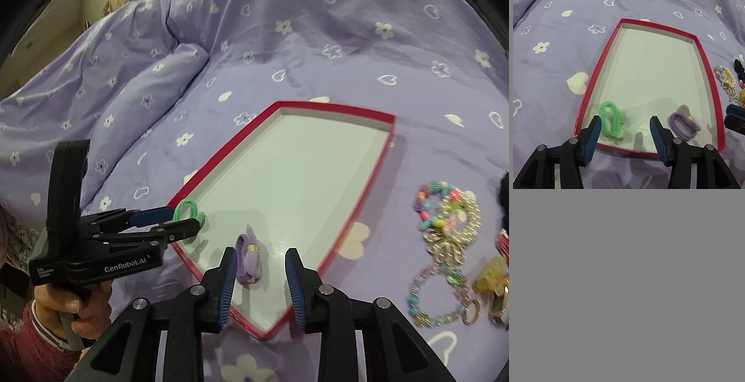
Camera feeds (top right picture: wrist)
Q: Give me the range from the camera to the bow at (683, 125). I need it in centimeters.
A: 15.9 cm
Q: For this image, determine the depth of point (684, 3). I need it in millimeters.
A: 322 mm
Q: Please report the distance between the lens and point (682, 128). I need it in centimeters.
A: 15.7 cm
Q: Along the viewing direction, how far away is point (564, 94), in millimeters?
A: 161 mm
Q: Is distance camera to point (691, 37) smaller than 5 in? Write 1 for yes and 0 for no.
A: 0
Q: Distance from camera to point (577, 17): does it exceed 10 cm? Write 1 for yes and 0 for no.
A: 1
